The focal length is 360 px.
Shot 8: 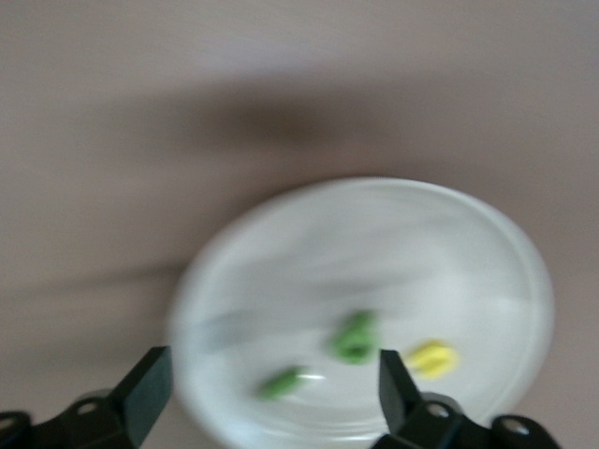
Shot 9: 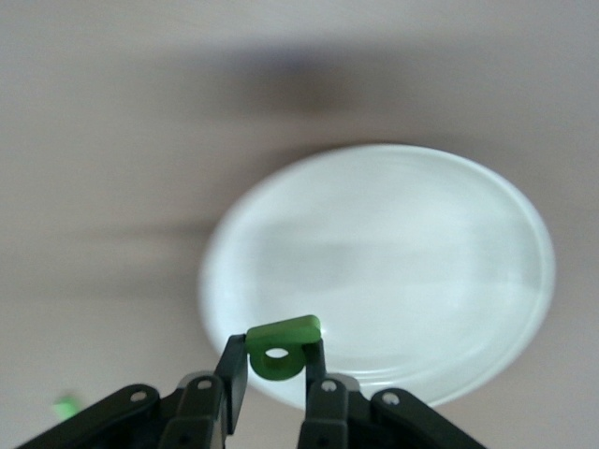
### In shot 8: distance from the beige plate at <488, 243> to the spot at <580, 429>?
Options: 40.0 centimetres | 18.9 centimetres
18.9 centimetres

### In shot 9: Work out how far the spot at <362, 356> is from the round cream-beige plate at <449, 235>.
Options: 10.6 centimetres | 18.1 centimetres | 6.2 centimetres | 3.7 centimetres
10.6 centimetres

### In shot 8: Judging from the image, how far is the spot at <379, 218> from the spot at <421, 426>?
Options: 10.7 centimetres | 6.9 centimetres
10.7 centimetres

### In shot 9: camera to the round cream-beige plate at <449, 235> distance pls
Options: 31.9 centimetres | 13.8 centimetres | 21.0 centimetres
21.0 centimetres

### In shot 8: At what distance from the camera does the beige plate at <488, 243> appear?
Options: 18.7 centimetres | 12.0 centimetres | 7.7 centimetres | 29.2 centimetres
18.7 centimetres

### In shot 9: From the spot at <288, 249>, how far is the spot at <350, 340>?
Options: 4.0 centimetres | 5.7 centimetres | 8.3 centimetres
8.3 centimetres

